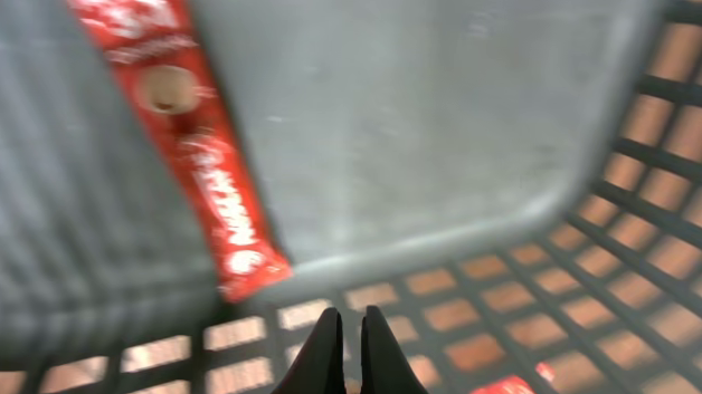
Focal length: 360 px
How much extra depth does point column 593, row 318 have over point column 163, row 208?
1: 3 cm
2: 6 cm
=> 1
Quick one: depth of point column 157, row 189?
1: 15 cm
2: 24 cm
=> 1
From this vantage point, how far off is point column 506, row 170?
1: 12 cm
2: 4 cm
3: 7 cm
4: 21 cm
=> 4
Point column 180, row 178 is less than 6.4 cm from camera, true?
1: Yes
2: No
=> 2
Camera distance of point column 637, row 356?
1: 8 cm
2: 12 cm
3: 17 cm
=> 3
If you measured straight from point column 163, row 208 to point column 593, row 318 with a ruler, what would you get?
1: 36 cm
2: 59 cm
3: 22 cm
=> 3
